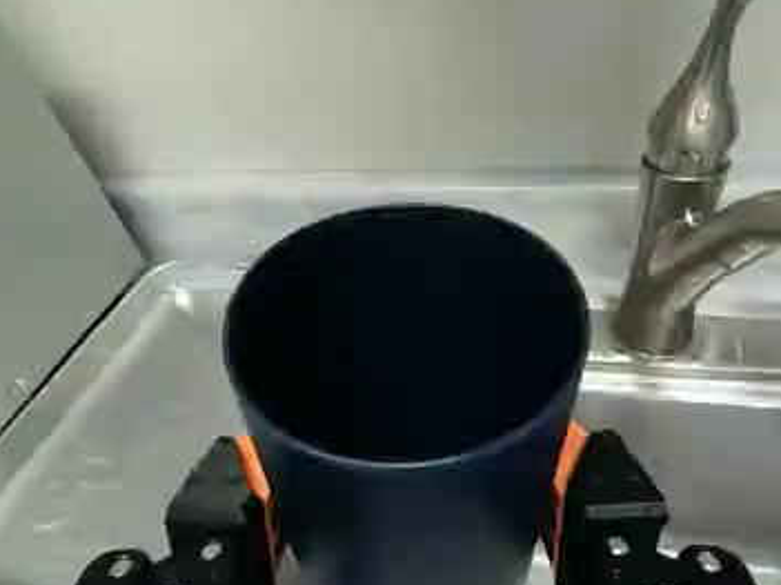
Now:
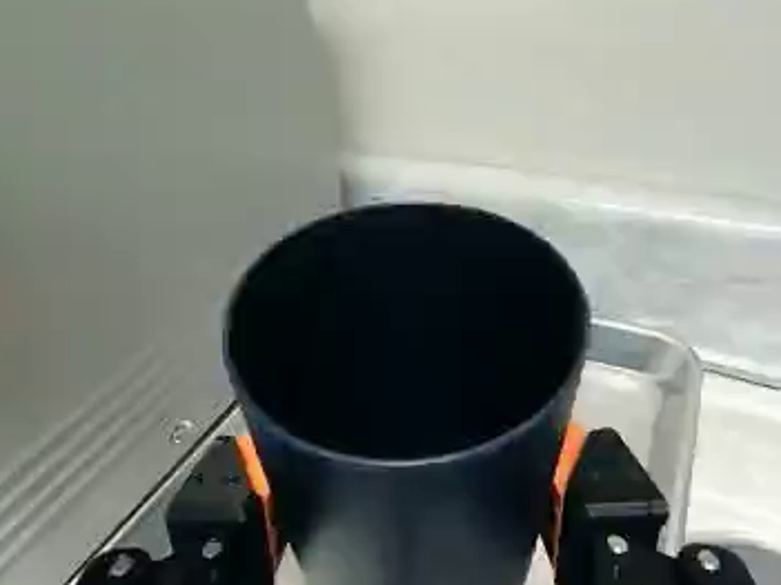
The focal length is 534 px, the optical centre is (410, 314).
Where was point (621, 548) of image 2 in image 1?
on the gripper
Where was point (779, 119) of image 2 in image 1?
[369, 123]
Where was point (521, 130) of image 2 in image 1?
[232, 147]
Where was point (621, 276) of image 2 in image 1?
hidden
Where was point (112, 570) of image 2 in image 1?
on the gripper
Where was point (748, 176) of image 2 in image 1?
[369, 159]
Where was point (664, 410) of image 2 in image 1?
hidden
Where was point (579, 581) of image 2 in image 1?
on the gripper
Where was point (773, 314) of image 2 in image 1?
hidden
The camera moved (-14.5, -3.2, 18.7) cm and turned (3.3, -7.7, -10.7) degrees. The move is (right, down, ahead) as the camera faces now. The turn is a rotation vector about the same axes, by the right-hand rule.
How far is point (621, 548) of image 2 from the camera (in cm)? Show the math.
Same point in image 1: it moves with the camera, so can't triangulate
Depth ≈ 12.1 cm
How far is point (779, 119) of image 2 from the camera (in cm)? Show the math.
Same point in image 1: (369, 123)
Lens distortion: small
Without the rotation = (369, 123) rotated by (-3.3, 7.7, 10.7) degrees = (473, 159)
Shift in x = 473 − 779 = -306 px
Pixels from centre = 473 − 410 = 63 px
Depth = (focal length × move right − pixels from centre × move ahead) / shift = (534 × (-14.5) − 63 × 18.7) / (-306) = (-7743 − 1178.1) / (-306) = -8921.1 / (-306) = 29.2 cm
